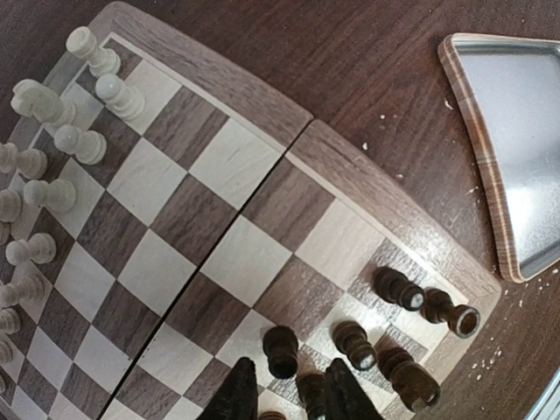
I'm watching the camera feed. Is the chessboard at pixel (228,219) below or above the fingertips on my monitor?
Above
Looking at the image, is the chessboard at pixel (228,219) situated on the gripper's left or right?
Left
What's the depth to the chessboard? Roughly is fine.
5 in
